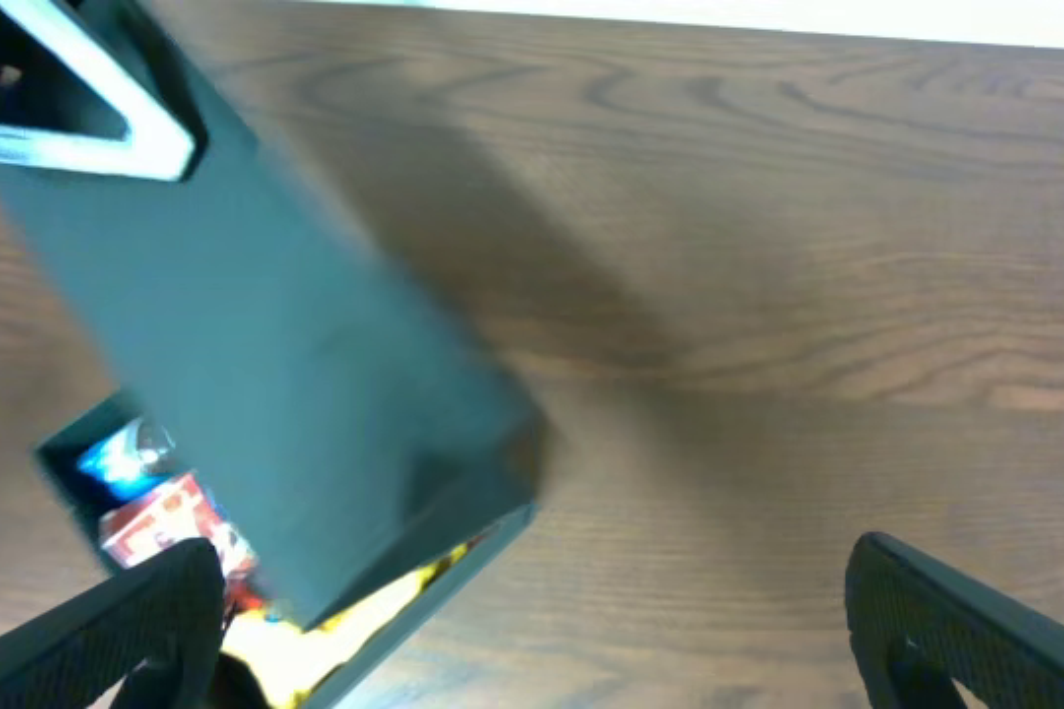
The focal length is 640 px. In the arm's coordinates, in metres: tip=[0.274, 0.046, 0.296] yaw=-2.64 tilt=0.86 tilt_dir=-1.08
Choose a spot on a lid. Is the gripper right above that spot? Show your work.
Lid: at (318, 386)
Spot straight below the gripper: (518, 631)
Offset right in the picture: about -0.051 m
Offset up in the picture: about 0.051 m
Picture right, in the arm's axes = (cos(yaw), sin(yaw)) = (cos(-2.64), sin(-2.64)) = (-0.877, -0.481)
Picture up, in the arm's axes = (-sin(yaw), cos(yaw)) = (0.481, -0.877)
Move = offset right * picture right + offset up * picture up = -0.051 * (-0.877, -0.481) + 0.051 * (0.481, -0.877) = (0.069, -0.020) m
New position = tip + move = (0.274, 0.046) + (0.069, -0.020) = (0.343, 0.026) m
Distance to move = sqrt(0.069^2 + (-0.020)^2) = 0.072 m
Lined up (within 0.02 m)? 0.072 >= 0.02, so no
